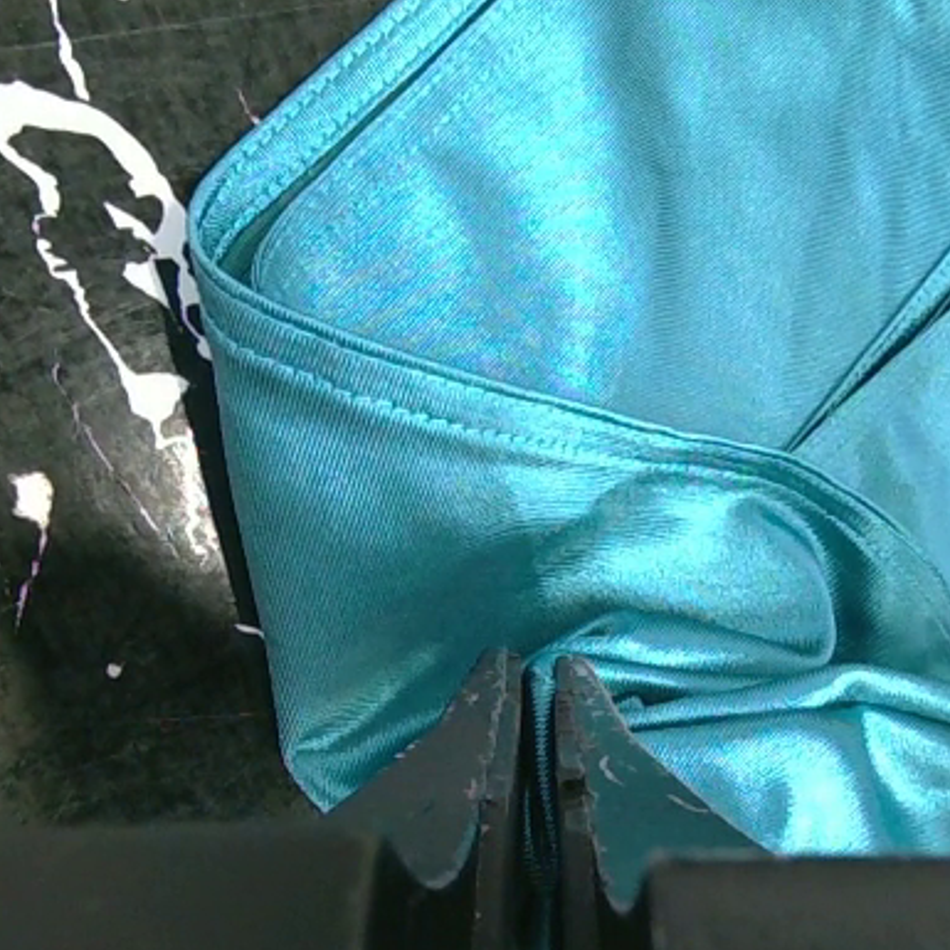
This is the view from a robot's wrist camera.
Moving straight along its axis, the tool tip reaches the level of the cloth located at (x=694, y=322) after 6.4 centimeters.
To line up with the cloth, the gripper must shift right.
